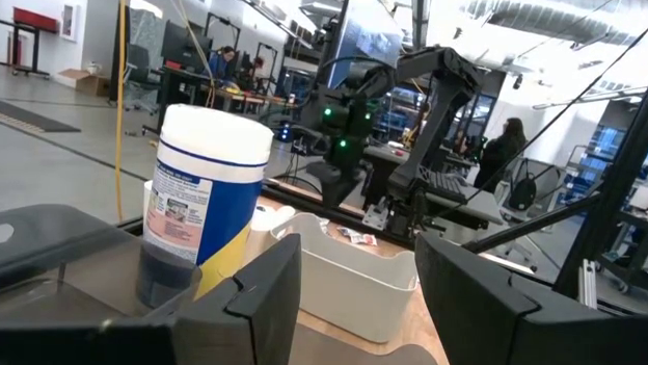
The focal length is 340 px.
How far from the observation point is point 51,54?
4532mm

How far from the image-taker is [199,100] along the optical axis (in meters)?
4.022

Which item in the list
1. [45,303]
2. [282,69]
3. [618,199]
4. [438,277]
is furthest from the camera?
[282,69]

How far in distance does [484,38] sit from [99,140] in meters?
4.923

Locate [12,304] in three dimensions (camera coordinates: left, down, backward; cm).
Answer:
(27.7, 10.8, -29.7)

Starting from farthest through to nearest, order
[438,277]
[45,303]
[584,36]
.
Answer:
[584,36] > [45,303] > [438,277]

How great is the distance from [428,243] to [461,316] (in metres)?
0.023

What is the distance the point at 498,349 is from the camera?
63mm

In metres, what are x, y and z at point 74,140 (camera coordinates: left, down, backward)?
(2.305, -0.383, -3.085)

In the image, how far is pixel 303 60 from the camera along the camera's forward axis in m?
4.937

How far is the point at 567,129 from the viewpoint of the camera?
4434 mm

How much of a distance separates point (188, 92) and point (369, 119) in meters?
3.918

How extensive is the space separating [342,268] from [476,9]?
4725 mm

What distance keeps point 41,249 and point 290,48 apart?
197.44 inches

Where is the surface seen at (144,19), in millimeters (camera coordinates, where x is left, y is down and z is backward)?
(2095, -1907, -3920)

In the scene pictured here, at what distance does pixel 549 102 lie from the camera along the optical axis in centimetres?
458.0

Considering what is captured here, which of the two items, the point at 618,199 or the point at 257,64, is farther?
the point at 257,64

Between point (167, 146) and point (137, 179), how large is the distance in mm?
2944

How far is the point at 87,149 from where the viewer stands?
9.796 feet

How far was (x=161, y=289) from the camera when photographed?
27.8 cm

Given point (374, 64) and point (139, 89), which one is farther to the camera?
point (139, 89)

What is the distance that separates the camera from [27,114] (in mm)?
3364
